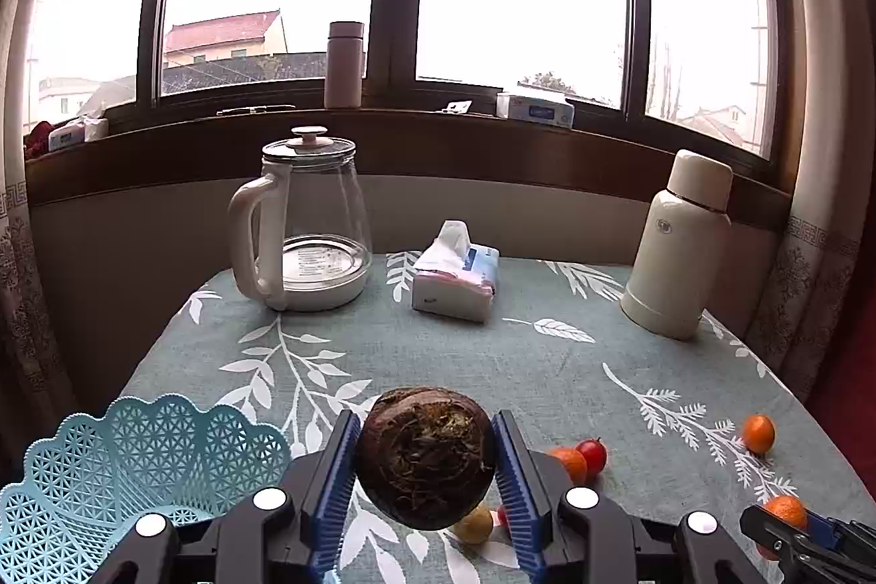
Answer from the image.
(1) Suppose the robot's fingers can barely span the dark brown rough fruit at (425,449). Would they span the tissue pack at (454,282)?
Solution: No
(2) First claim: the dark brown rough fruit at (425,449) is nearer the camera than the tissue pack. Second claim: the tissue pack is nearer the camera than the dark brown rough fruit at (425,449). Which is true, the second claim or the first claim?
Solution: The first claim
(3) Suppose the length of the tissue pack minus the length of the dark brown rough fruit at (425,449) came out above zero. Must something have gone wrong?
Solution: No
